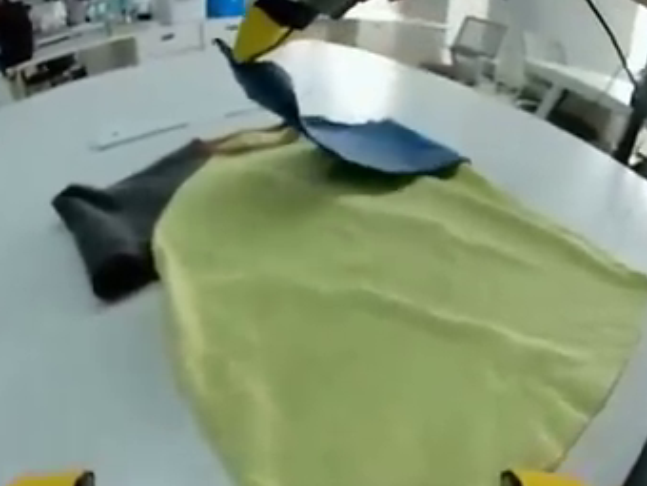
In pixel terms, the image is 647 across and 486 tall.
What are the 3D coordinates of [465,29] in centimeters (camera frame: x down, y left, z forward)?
(-186.2, -122.0, 297.3)

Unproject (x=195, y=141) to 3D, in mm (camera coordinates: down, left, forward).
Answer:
(-118, 142, 433)

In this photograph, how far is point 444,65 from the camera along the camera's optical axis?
119.43 inches

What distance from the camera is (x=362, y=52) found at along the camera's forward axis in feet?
3.316

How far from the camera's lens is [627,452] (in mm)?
164

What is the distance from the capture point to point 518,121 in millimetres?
645

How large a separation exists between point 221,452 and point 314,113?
477 millimetres

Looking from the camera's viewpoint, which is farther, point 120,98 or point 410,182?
point 120,98

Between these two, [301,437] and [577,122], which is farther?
[577,122]

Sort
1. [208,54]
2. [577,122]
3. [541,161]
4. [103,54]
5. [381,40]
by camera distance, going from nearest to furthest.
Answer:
1. [541,161]
2. [208,54]
3. [577,122]
4. [381,40]
5. [103,54]

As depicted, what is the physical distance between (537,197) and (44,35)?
5890mm

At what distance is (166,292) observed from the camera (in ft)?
0.811

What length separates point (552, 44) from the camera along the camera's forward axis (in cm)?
219.8

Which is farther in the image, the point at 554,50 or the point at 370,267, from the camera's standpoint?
the point at 554,50

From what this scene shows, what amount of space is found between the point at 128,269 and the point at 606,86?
255.9 centimetres

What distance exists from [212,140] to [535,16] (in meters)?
4.647

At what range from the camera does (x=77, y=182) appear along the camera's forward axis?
38.1cm

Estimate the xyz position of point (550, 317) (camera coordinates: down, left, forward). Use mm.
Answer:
(46, -162, 251)

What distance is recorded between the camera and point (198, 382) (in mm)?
197

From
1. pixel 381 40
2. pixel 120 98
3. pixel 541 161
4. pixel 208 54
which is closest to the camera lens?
pixel 541 161

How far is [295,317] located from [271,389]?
0.053 meters

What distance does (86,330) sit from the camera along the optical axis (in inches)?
8.64

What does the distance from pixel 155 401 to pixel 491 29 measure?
353.3cm
